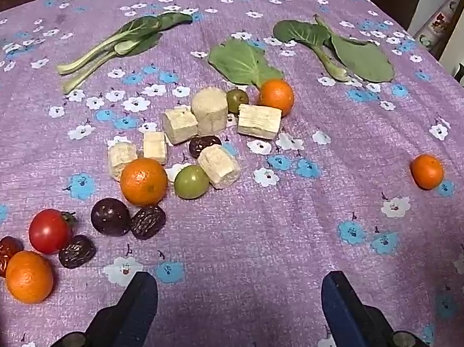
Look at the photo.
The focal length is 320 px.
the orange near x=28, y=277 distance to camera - 167 mm
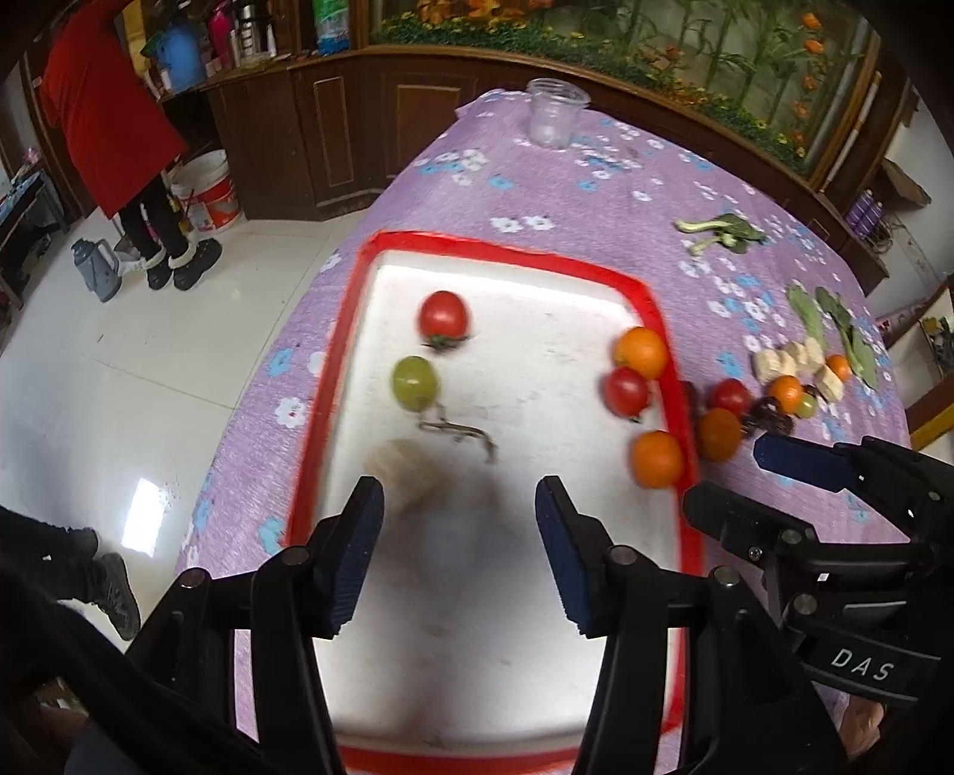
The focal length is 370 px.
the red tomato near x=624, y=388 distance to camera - 196 mm
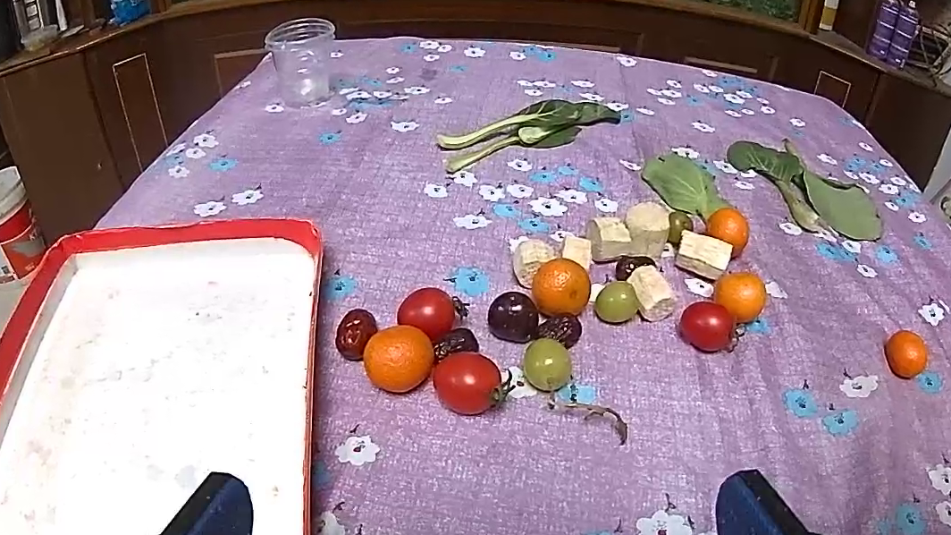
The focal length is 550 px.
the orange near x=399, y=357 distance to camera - 274 mm
